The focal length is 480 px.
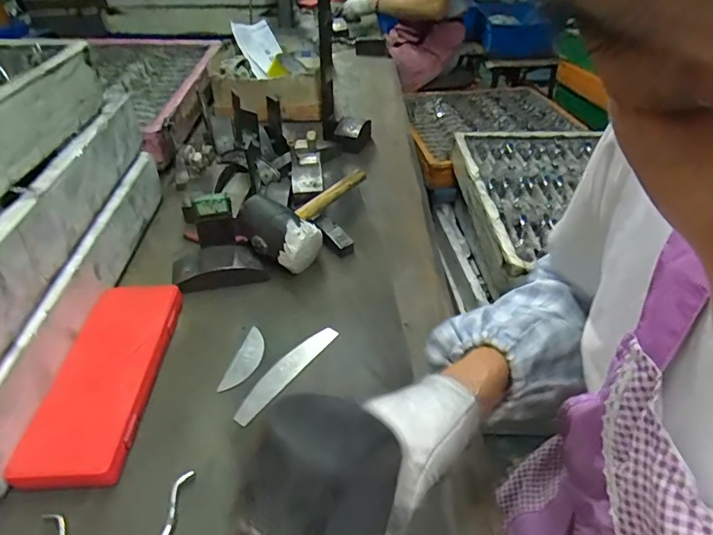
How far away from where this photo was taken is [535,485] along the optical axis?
463 mm

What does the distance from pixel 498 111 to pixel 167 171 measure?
3.897 feet

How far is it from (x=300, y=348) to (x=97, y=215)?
0.316m

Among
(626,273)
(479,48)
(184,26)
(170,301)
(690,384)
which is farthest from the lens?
(479,48)

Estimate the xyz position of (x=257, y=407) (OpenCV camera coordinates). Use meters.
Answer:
(-0.106, 0.151, 0.512)

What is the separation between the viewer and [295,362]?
56.1 centimetres

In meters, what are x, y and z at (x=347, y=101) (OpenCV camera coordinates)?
(-0.022, -0.416, 1.194)

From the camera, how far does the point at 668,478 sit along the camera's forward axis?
209 mm

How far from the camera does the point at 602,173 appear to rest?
298 millimetres

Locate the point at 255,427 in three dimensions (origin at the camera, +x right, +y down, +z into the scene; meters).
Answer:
(-0.104, 0.165, 0.492)

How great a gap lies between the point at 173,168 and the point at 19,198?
43.9cm

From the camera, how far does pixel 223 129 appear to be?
110.3cm

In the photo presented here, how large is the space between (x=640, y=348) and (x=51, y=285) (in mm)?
550

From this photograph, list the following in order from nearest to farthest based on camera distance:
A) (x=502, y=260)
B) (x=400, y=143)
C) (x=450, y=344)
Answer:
1. (x=450, y=344)
2. (x=502, y=260)
3. (x=400, y=143)

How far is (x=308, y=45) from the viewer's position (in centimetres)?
135.2

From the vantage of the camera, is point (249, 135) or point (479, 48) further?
point (479, 48)

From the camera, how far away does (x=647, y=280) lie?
0.250 meters

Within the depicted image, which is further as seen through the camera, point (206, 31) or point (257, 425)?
point (206, 31)

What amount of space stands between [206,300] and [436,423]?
448 mm

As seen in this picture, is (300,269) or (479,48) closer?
(300,269)

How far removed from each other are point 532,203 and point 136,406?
0.848 metres

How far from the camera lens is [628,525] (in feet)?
0.777

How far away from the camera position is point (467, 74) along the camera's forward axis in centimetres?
268.0
